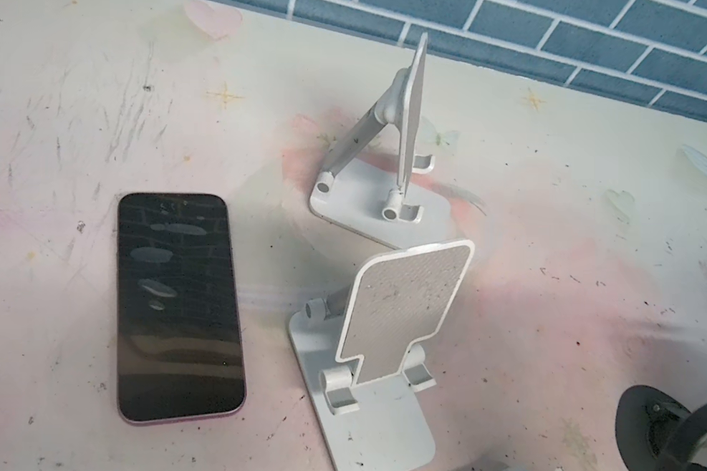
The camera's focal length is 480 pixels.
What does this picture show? A phone with a dark screen lies next to two white folding stands on a pale, pink-tinged surface with a blue tiled strip behind.
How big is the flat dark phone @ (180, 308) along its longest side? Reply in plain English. From one end to the other, the flat dark phone @ (180, 308) is roughly 5.7in.
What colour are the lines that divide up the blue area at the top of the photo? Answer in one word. White
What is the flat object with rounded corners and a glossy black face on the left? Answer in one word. Phone
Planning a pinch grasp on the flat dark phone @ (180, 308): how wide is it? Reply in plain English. Width-wise, the flat dark phone @ (180, 308) comes in at 2.8in.
